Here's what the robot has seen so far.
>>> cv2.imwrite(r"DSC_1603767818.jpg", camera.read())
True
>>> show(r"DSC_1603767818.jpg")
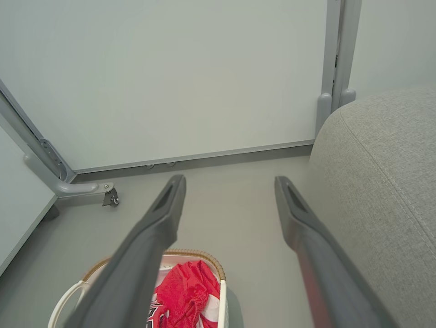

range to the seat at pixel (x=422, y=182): 9 in
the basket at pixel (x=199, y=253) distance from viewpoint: 17 in
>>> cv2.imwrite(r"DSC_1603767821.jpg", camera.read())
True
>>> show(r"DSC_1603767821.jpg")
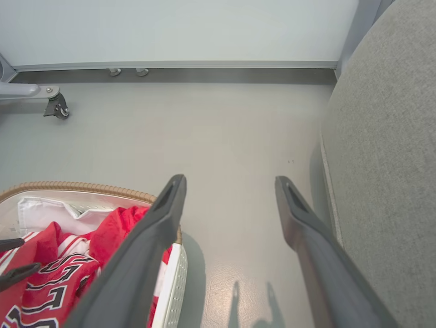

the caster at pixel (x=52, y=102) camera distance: 22 in
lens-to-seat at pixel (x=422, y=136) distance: 6 in
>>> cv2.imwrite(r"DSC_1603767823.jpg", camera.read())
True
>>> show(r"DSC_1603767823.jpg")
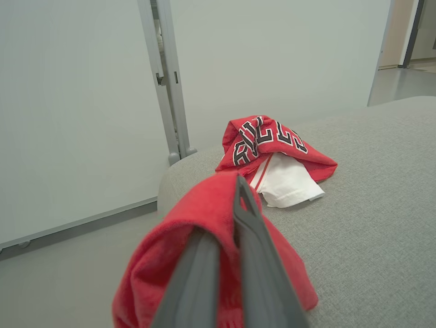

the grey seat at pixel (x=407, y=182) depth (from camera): 14 in
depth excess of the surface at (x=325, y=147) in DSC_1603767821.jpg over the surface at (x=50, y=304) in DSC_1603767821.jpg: 4 in
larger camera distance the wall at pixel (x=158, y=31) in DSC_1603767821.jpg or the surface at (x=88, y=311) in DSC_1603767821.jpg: The wall at pixel (x=158, y=31) in DSC_1603767821.jpg
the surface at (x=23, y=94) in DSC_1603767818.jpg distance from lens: 27 in
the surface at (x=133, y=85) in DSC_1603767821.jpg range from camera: 26 in
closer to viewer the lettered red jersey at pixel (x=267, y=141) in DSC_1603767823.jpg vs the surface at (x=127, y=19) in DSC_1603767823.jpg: The lettered red jersey at pixel (x=267, y=141) in DSC_1603767823.jpg
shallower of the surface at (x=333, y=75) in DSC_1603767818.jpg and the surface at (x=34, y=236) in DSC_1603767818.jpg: The surface at (x=333, y=75) in DSC_1603767818.jpg
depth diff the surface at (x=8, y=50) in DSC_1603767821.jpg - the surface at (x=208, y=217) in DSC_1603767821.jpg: 7 in
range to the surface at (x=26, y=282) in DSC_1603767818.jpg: 25 in
